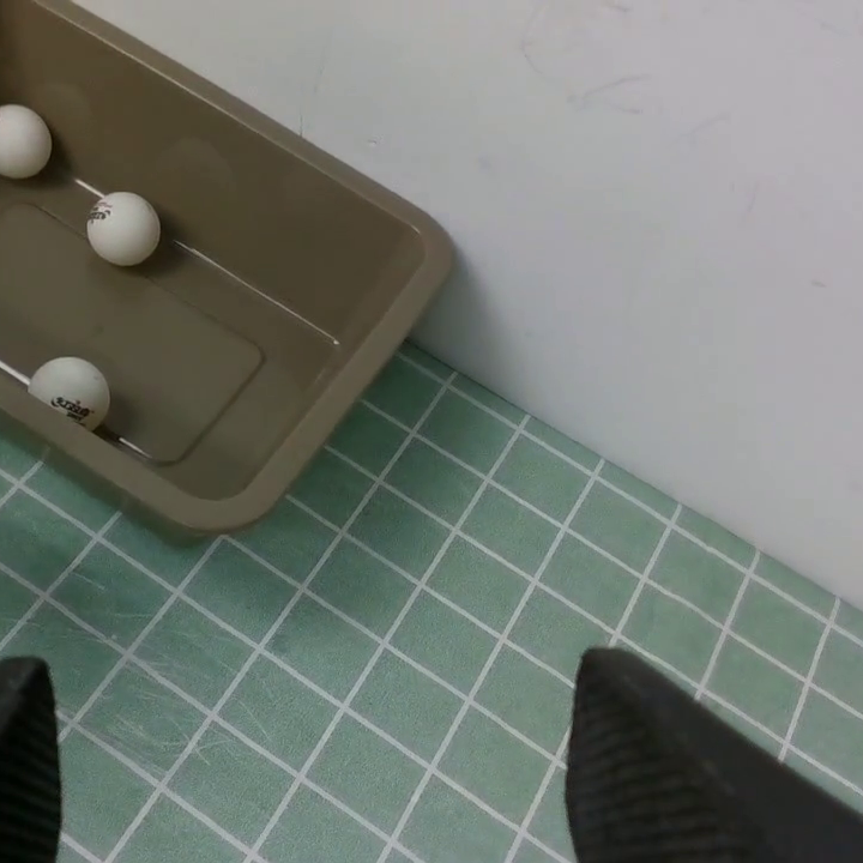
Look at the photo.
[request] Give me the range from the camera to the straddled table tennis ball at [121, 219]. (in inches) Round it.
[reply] The camera is 23 inches from the straddled table tennis ball at [121, 219].
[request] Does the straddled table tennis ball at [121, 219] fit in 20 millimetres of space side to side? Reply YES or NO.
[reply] NO
